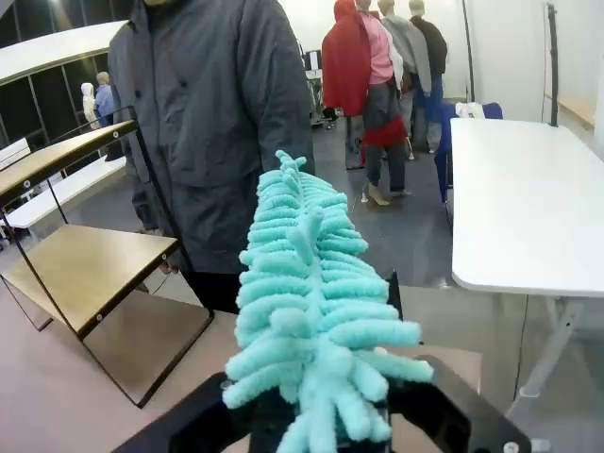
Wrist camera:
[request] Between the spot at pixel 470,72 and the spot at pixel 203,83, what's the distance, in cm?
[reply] They're about 328.4 cm apart.
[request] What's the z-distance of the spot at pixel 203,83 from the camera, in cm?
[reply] The depth is 52.1 cm.
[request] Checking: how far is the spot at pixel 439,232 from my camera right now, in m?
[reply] I'd say 2.031 m.
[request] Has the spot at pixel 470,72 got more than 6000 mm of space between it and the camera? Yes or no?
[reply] No.
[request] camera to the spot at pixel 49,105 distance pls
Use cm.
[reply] Depth: 480.4 cm.
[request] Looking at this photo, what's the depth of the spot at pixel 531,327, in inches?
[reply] The camera is 50.2 in from the spot at pixel 531,327.
